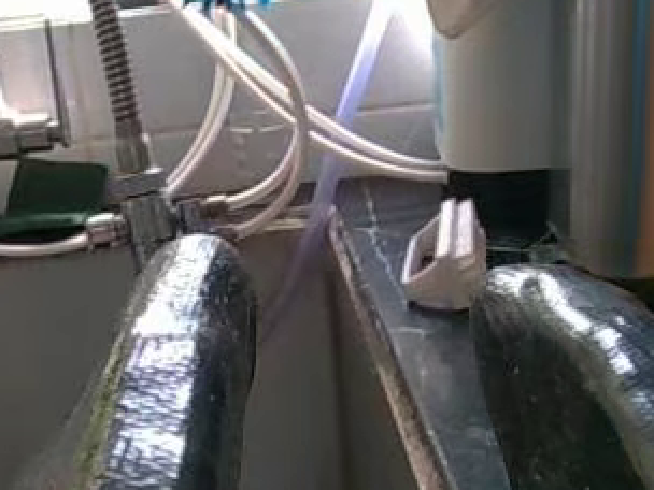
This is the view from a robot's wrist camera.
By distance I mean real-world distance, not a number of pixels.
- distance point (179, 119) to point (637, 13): 0.317 m
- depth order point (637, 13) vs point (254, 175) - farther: Point (254, 175)
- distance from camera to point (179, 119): 0.570 m
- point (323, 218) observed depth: 0.521 m
